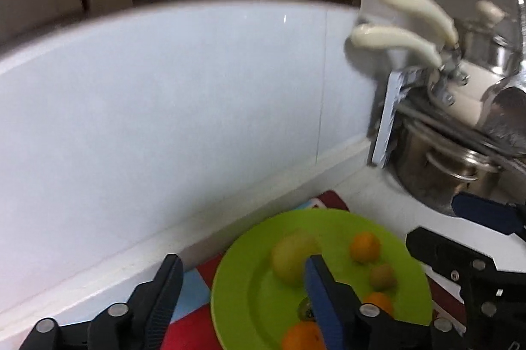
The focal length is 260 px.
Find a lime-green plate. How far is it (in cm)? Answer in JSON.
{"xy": [252, 306], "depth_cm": 23.0}
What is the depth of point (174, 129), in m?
0.20
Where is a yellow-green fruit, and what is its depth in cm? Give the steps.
Location: (297, 246)
Endpoints: (279, 278), (307, 232)
Size in the image = √((307 - 279)² + (278 - 232)²) = 54 px
Physical size ≈ 5.3 cm
Distance = focal length · physical size / size in the image = 260 · 5.3 / 54 = 25.5 cm
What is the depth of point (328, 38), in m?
0.24
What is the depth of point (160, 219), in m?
0.23
